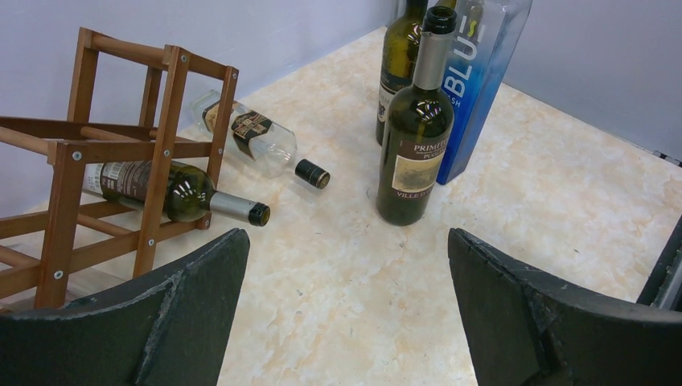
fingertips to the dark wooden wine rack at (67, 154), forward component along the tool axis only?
4.7 inches
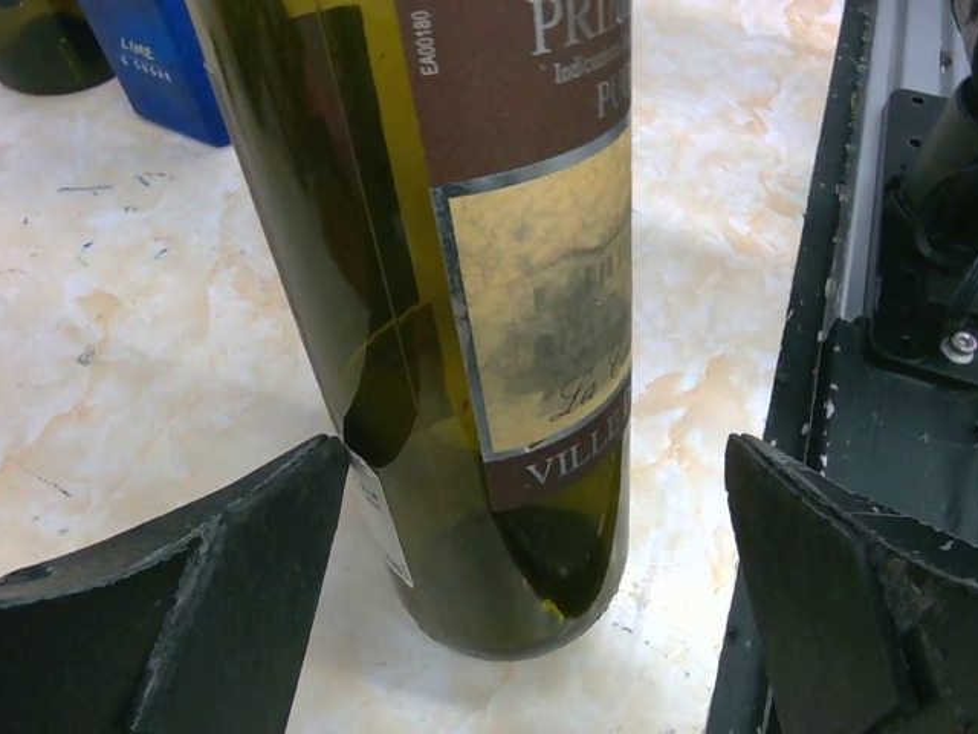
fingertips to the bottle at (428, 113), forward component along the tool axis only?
0.2 inches
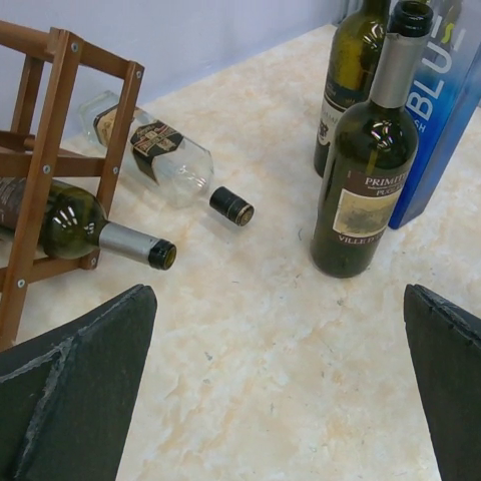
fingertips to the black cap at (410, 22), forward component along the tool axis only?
8.3 inches
